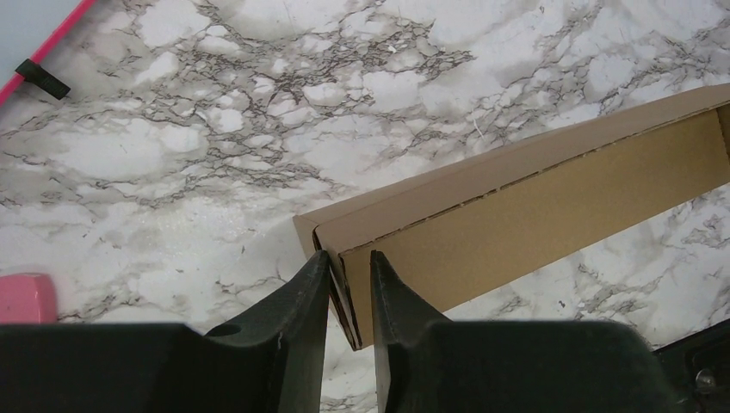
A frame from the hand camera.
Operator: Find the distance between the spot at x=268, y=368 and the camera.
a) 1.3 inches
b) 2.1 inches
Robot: b
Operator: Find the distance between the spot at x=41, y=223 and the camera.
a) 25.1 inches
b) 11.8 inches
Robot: b
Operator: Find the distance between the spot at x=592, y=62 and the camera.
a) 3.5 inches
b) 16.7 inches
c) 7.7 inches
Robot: b
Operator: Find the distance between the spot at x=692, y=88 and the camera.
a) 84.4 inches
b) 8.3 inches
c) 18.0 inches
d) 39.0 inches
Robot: c
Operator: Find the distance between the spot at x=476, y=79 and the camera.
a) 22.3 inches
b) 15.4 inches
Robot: b
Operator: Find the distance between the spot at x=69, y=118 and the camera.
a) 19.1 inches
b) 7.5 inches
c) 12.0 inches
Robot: c
